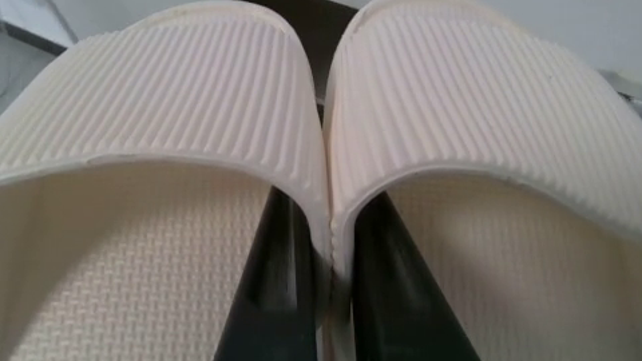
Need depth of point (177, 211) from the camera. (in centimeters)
21.9cm.

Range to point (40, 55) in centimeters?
About 103.4cm.

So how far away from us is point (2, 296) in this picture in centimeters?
Maybe 17.7cm.

